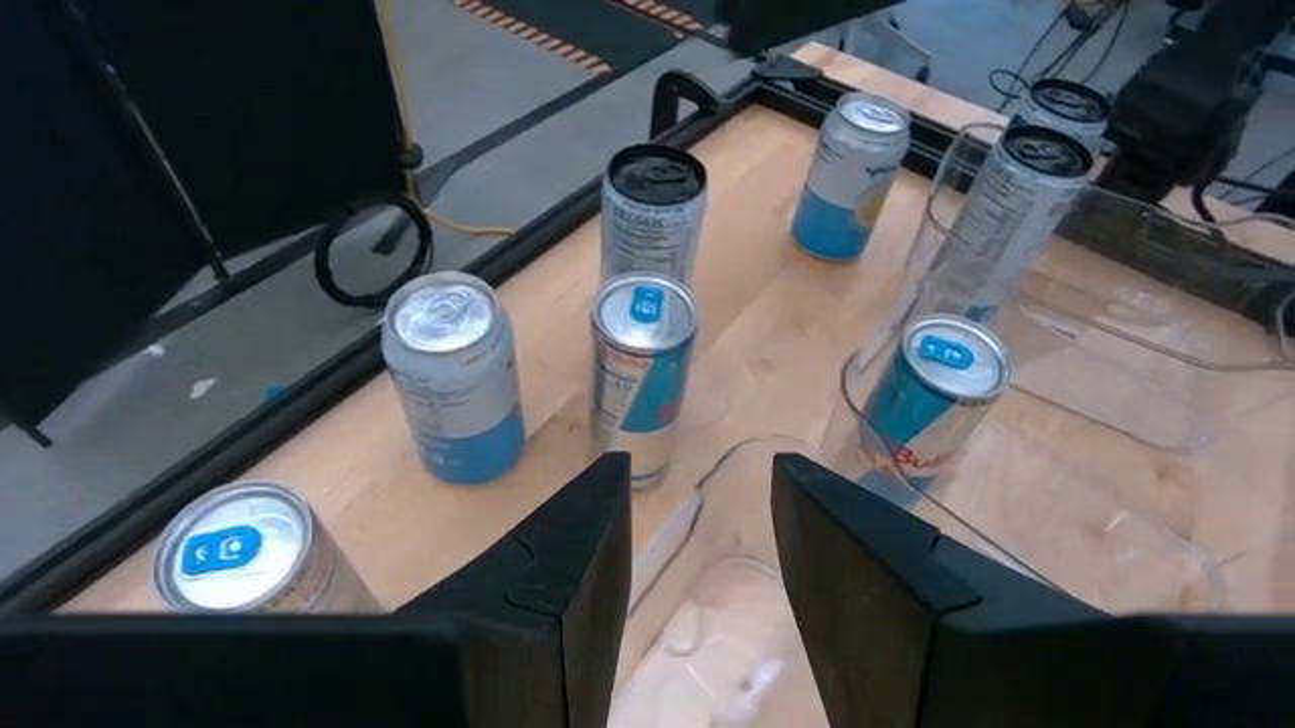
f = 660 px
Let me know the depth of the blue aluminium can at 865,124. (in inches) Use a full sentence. In camera coordinates, the blue aluminium can at 865,124 has a depth of 18.5 in.
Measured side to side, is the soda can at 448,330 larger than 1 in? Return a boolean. true
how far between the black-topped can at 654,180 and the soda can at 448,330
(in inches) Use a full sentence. distance from the black-topped can at 654,180 to the soda can at 448,330 is roughly 5.3 in
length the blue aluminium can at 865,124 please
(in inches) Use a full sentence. The longest visible dimension of the blue aluminium can at 865,124 is 5.0 in.
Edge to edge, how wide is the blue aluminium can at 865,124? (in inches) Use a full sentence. For the blue aluminium can at 865,124, the width is 2.4 in.
